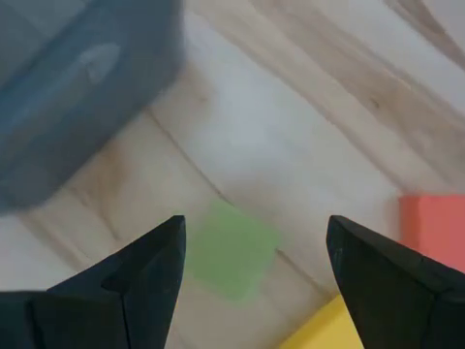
Align with the red block at (x=444, y=234): left or right?
right
Under 6 centimetres from my fingertips to the small green block at (x=231, y=250)? Write 1 for yes and 0 for no.
1
Does the hand's line of travel pass the yellow block at (x=333, y=327) at a distance of 3 centimetres or less? Write 1 for yes and 0 for no.
0
According to the camera on the gripper, do we move up or down to point at the red block at (x=444, y=234)?
down
how far in front of the tool tip is the red block at (x=444, y=234), along the approach
1.9 centimetres
